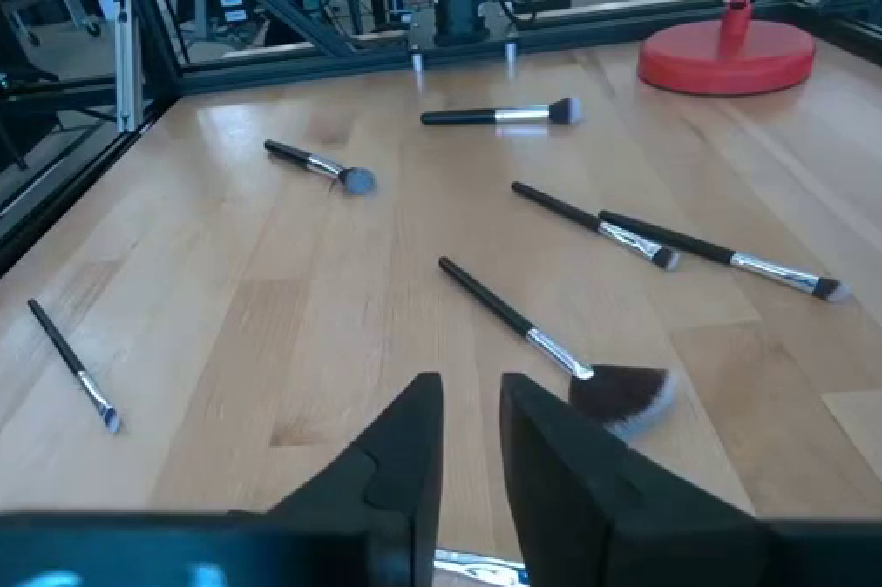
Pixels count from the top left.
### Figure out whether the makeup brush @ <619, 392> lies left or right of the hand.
right

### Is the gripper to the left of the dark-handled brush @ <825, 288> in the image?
Yes.

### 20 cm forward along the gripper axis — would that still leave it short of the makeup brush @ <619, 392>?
No.

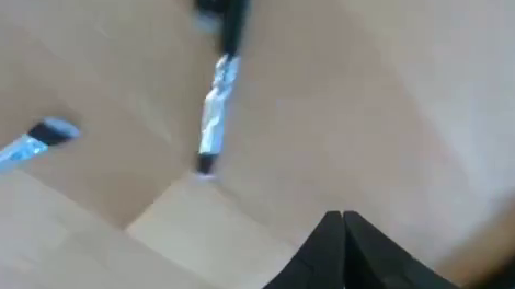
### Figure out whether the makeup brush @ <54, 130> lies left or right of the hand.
left

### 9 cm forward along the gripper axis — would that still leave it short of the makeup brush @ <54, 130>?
No.

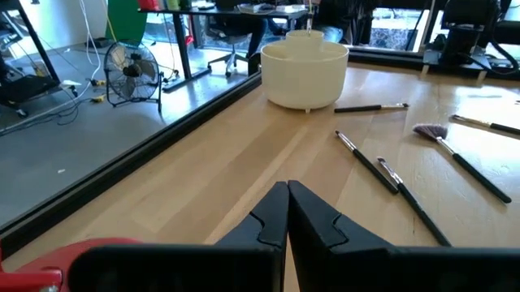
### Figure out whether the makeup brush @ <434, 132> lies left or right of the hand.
right

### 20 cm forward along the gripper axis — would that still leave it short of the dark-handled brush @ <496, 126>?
Yes.

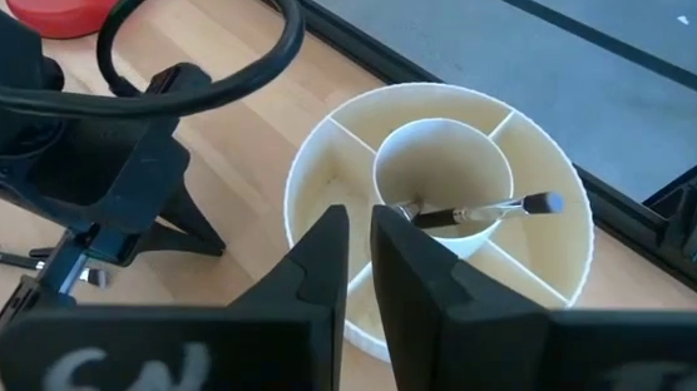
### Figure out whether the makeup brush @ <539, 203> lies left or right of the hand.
right

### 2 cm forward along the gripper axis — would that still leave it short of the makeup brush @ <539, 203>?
Yes.

